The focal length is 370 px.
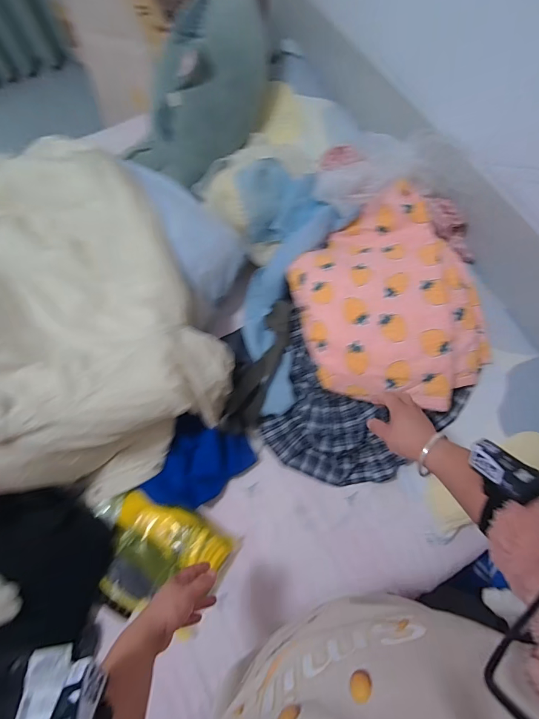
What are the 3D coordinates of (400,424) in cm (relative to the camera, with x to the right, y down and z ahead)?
(18.9, 9.2, 50.2)

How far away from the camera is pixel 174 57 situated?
2.713 feet

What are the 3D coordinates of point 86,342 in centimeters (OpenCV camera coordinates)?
(-31.2, -2.8, 68.0)

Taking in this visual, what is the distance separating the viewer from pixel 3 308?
2.264 feet

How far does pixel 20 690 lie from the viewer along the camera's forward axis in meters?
0.661

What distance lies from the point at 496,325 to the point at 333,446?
49.6 cm

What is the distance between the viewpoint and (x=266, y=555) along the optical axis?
74.1cm

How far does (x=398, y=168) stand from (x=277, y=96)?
0.438 metres

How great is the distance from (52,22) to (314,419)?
7.685 ft

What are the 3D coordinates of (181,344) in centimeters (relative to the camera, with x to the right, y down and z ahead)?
(-15.6, -2.6, 70.1)

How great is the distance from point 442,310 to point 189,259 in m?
0.515

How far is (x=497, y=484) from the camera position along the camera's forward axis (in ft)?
1.095

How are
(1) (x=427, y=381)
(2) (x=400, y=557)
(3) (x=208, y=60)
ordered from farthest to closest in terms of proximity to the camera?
(3) (x=208, y=60), (2) (x=400, y=557), (1) (x=427, y=381)

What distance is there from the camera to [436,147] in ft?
2.463

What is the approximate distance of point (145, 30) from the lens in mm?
1061

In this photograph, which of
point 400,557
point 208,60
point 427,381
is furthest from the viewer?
point 208,60

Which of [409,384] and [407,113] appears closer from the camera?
[409,384]

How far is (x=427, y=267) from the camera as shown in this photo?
26.69 inches

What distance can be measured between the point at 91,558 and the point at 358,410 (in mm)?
595

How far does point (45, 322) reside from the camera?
68.8 cm

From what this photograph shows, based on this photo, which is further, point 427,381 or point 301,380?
point 301,380

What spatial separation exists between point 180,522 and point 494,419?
650mm

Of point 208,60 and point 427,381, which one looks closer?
point 427,381
